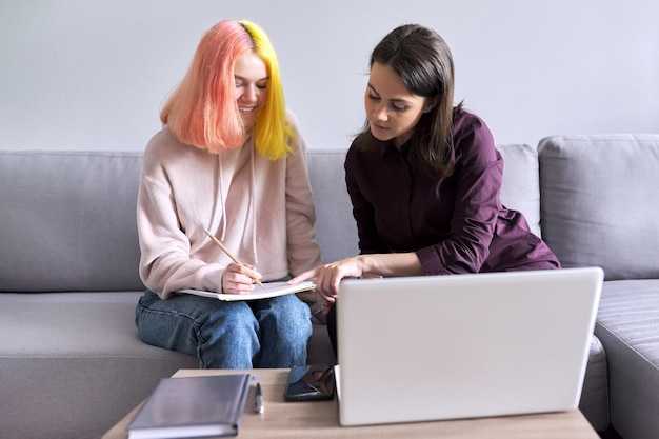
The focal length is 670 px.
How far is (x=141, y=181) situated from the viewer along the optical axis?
4.88 ft

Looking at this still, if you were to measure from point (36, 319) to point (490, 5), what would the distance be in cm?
157

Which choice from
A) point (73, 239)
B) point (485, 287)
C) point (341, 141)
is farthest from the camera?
point (341, 141)

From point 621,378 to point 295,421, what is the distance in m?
0.75

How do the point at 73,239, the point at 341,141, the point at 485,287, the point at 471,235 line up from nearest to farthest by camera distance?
the point at 485,287 → the point at 471,235 → the point at 73,239 → the point at 341,141

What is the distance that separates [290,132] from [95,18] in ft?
2.82

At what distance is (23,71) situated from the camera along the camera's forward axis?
2.03 m

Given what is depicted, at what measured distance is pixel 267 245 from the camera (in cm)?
156

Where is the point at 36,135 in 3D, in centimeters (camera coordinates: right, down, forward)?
(-91, -26, 208)

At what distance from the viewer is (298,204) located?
160 cm

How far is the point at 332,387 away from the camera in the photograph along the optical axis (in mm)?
992

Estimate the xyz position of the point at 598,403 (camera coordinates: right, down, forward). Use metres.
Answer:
(0.55, 0.38, 1.37)

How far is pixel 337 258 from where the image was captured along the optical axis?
5.83 ft

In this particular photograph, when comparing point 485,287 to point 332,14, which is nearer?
point 485,287

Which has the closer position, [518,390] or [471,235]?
[518,390]

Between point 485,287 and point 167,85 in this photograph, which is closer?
point 485,287

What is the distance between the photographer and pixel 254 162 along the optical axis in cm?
156

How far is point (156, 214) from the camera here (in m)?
1.47

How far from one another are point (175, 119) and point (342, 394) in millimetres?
850

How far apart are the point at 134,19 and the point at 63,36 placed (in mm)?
219

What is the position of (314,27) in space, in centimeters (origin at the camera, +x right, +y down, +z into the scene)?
(-5, -59, 205)

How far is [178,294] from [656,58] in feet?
5.50

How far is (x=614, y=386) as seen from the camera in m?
1.35
